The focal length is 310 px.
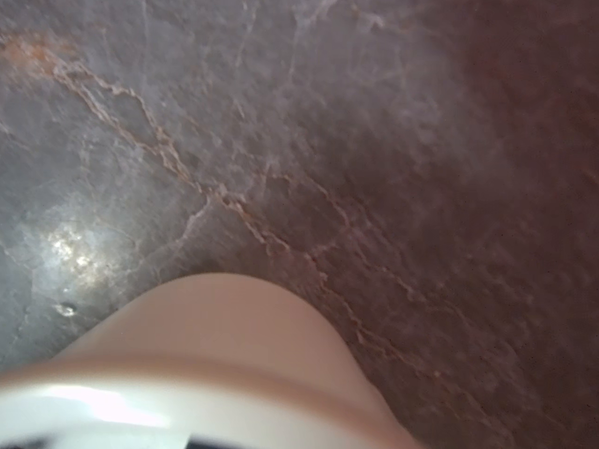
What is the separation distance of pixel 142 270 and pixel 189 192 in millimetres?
27

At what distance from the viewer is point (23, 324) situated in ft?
0.29

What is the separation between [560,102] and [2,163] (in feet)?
0.52

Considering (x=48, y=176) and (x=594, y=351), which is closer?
(x=48, y=176)

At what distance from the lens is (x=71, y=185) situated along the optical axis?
85 mm

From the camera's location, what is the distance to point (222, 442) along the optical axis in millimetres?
60

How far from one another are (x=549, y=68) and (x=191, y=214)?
4.14 inches

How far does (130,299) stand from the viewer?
0.09 metres

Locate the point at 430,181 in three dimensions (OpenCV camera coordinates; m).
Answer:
(0.036, -0.012, 0.096)

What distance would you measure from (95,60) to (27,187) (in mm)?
41

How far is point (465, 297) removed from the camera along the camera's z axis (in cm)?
10.3

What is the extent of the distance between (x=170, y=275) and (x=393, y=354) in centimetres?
7.3

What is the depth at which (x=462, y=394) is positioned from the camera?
10.9 centimetres

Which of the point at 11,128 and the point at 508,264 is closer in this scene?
the point at 11,128

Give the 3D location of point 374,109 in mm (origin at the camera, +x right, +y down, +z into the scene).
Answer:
(20, -30, 91)

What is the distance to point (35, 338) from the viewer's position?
9.1 cm

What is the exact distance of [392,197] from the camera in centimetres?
9.6

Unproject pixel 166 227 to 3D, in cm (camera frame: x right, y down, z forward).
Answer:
(-4.0, 0.1, 9.0)

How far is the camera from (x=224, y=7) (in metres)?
0.08

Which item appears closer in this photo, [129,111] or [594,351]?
[129,111]
